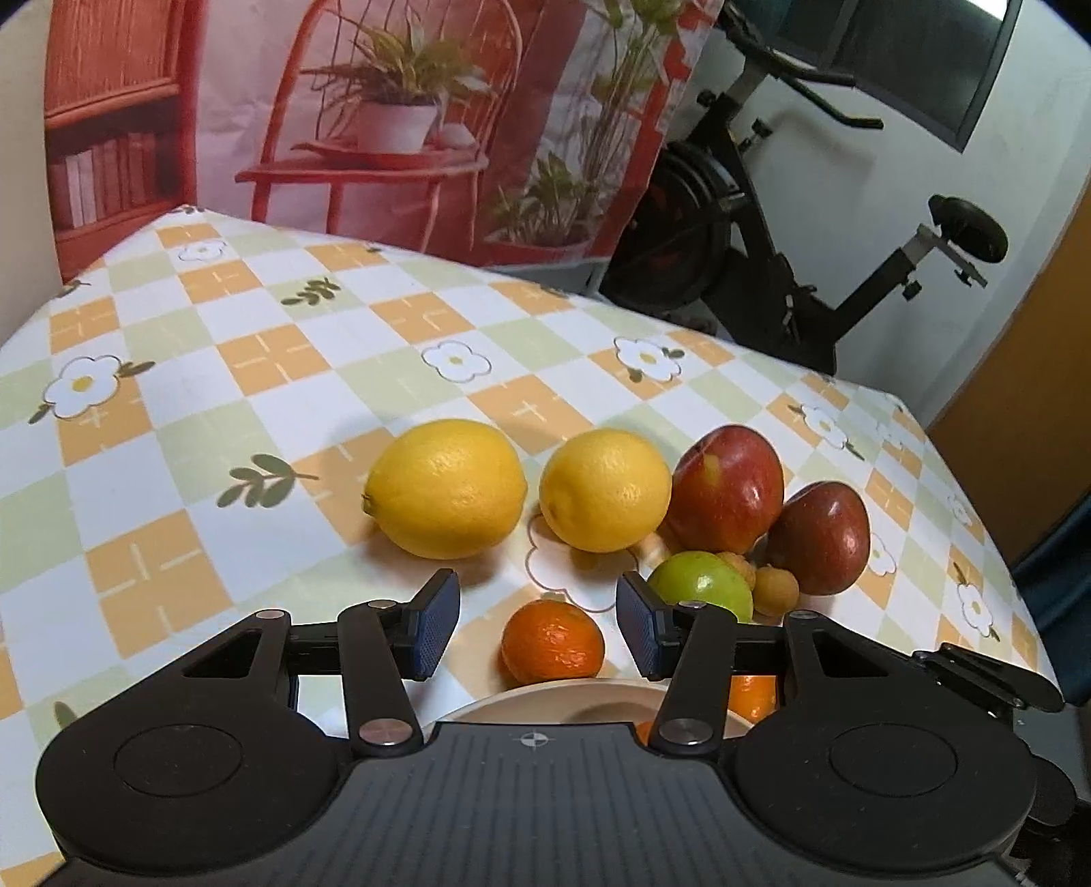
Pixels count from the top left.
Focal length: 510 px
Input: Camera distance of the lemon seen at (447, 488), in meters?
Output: 0.183 meters
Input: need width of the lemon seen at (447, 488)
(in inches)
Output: 2.4 inches
